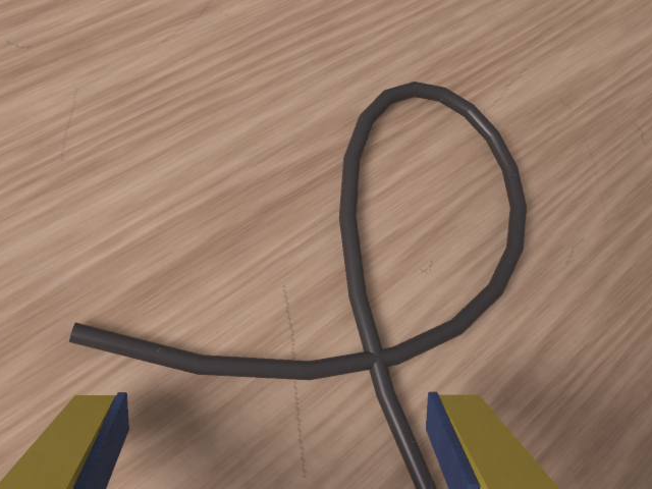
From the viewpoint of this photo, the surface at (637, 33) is 9.3 inches away.
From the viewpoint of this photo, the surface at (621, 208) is 8.0 inches away.
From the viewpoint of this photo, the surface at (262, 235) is 6.5 inches away.
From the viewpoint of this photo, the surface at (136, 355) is 5.6 inches away.
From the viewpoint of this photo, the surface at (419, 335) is 6.4 inches away.
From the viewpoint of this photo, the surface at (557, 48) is 8.7 inches away.
